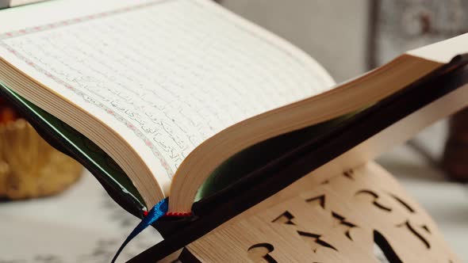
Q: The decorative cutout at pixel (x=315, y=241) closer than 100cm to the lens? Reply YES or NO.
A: YES
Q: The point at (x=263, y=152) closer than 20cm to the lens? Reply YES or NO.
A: NO
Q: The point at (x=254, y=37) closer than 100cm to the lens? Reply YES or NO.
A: YES
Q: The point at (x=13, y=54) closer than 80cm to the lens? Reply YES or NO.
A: YES
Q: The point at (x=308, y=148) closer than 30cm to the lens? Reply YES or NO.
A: NO
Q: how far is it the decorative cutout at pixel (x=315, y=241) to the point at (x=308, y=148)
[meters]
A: 0.067m
